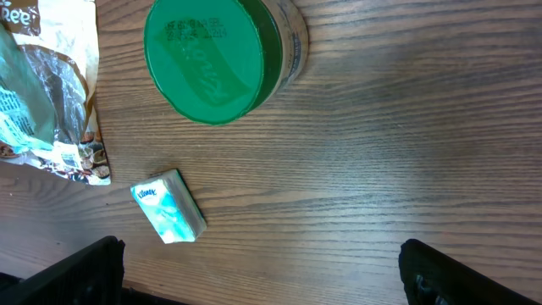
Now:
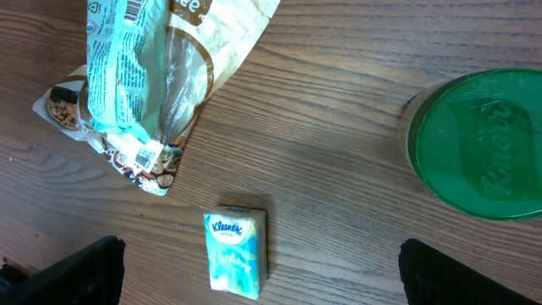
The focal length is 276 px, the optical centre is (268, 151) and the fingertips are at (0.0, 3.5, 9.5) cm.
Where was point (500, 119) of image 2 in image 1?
[188, 35]
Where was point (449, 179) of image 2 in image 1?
[187, 100]
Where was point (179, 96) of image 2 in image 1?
[65, 100]
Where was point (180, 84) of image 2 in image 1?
[60, 90]
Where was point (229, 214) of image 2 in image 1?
[147, 181]
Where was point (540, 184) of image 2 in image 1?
[241, 80]
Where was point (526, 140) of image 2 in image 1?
[212, 45]
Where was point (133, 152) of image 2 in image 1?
[59, 158]
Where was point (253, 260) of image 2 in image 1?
[176, 211]
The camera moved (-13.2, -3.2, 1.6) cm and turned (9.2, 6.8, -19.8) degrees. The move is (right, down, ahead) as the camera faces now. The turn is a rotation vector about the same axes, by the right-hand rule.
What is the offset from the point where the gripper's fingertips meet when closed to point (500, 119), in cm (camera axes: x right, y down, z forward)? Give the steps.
Match in image 1: (188, 35)
Lens distortion: small
Without the rotation = (188, 35) rotated by (-9.2, -6.8, 19.8) degrees = (194, 56)
Disparity in x = 194 − 500 = -306 px
Pixels from centre = 194 − 268 = -74 px
Depth = (focal length × move right − pixels from centre × move ahead) ÷ disparity = (276 × (-13.2) − (-74) × 1.6) ÷ (-306) = (-3643.2 − (-118.4)) ÷ (-306) = -3524.8 ÷ (-306) = 11.5 cm
Right of the camera = (x − centre x) × depth ÷ focal length = (500 − 268) × 11.5 ÷ 276 = 9.7 cm
Down from the camera = (y − centre y) × depth ÷ focal length = (119 − 151) × 11.5 ÷ 276 = -1.3 cm
Offset = (right, down, depth) − fingertips = (9.7, -1.3, 11.5) − (0.0, 3.5, 9.5) = (9.7, -4.8, 2.0) cm
Would the fingertips close on that exact spot? no
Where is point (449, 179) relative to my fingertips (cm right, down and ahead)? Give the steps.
Match in image 1: (187, 100)
Lens distortion: small
Without the rotation = (187, 100) rotated by (-9.2, -6.8, 19.8) degrees = (168, 113)
Disparity in x = 168 − 449 = -281 px
Pixels from centre = 168 − 268 = -100 px
Depth = (focal length × move right − pixels from centre × move ahead) ÷ disparity = (276 × (-13.2) − (-100) × 1.6) ÷ (-281) = (-3643.2 − (-160)) ÷ (-281) = -3483.2 ÷ (-281) = 12.4 cm
Right of the camera = (x − centre x) × depth ÷ focal length = (449 − 268) × 12.4 ÷ 276 = 8.1 cm
Down from the camera = (y − centre y) × depth ÷ focal length = (179 − 151) × 12.4 ÷ 276 = 1.3 cm
Offset = (right, down, depth) − fingertips = (8.1, 1.3, 12.4) − (0.0, 3.5, 9.5) = (8.1, -2.2, 2.9) cm
Would the fingertips close on that exact spot? no
